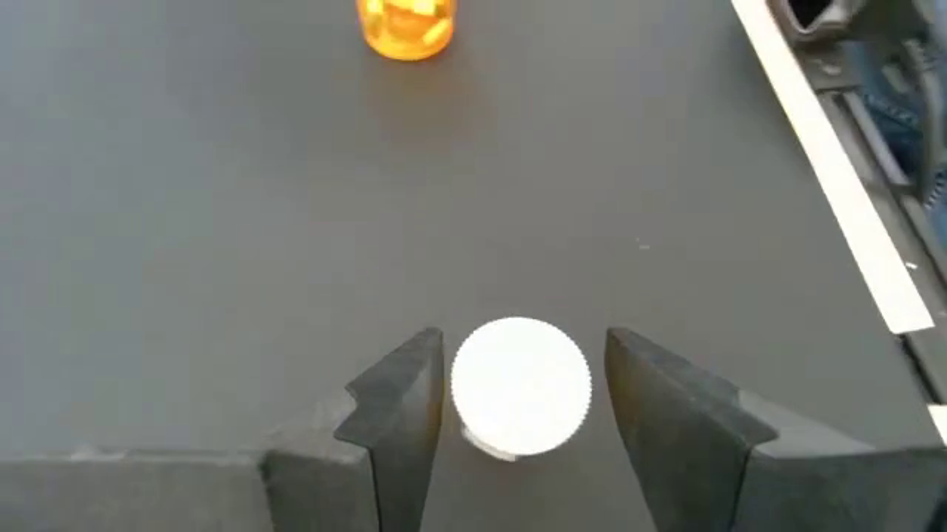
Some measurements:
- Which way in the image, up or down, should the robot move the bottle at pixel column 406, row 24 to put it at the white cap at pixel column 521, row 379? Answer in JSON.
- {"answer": "down"}
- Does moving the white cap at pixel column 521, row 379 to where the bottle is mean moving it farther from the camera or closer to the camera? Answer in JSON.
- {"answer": "farther"}
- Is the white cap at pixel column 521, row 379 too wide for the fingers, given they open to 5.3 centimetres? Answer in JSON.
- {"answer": false}
